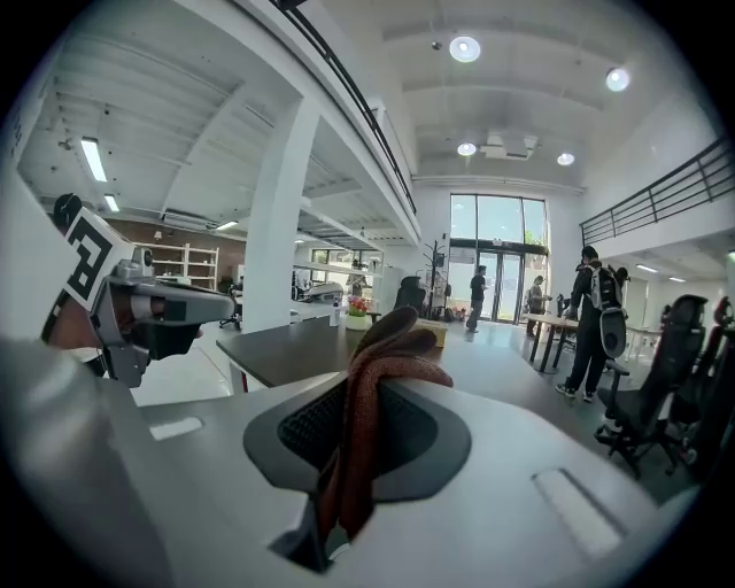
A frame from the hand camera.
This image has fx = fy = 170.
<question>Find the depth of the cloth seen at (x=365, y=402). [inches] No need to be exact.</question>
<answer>Around 3 in.</answer>
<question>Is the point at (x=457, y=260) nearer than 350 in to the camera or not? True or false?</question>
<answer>true</answer>
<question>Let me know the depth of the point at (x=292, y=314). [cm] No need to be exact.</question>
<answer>The point at (x=292, y=314) sits about 124 cm away.</answer>
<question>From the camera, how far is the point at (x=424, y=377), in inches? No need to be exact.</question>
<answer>The point at (x=424, y=377) sits about 4 in away.</answer>
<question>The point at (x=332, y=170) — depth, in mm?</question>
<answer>That's 2274 mm.</answer>
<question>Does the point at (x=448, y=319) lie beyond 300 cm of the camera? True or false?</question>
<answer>true</answer>
